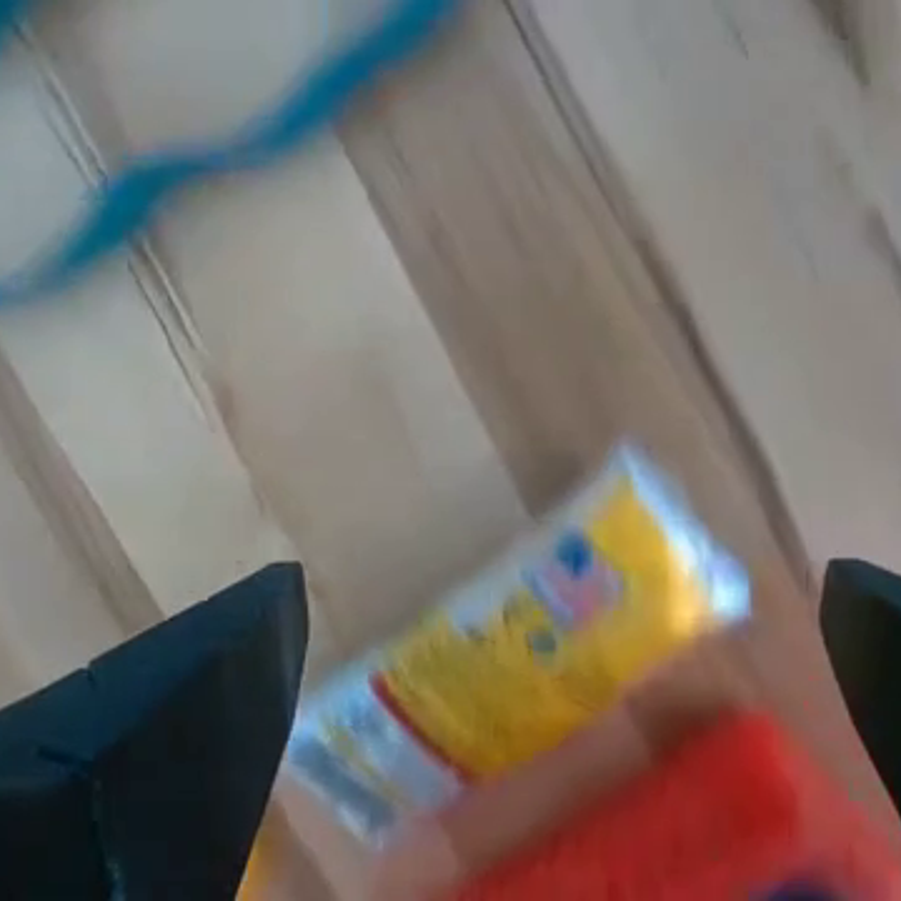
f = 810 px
To grasp the yellow packet near column 619, row 584, the gripper must open about 3.3 cm.
The camera sees the yellow packet near column 619, row 584 at a depth of 13.2 cm.
